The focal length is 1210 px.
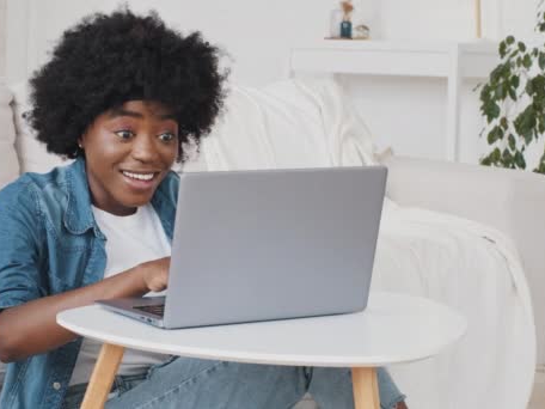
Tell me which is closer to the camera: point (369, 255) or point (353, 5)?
point (369, 255)

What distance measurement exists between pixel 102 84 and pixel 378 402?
0.61 meters

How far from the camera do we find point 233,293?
1420mm

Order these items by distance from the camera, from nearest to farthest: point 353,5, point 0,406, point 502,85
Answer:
point 0,406
point 502,85
point 353,5

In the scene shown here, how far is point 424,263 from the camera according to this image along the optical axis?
2.73m

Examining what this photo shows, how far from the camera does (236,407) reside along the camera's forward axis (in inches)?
64.1

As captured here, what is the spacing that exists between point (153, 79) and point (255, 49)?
436 centimetres

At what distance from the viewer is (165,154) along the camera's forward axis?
67.0 inches

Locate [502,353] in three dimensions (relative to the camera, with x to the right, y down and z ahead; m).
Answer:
(0.53, 0.34, 2.81)

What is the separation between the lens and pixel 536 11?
17.0ft

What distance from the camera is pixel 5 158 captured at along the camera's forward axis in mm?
2635

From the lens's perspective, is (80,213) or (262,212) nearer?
(262,212)

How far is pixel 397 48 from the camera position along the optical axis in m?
5.12

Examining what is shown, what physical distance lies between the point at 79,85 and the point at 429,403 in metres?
1.20

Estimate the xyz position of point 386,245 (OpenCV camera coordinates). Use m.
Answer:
(0.25, 0.09, 2.70)

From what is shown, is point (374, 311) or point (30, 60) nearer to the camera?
point (374, 311)

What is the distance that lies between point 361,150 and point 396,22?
8.60 feet

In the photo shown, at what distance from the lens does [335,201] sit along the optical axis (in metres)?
1.46

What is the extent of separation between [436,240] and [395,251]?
172 mm

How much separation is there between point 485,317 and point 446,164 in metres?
0.60

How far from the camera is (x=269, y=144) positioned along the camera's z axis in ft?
10.1

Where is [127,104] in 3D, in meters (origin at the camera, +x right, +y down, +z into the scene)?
(-0.20, -0.14, 1.71)

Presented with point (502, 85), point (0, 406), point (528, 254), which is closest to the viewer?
point (0, 406)
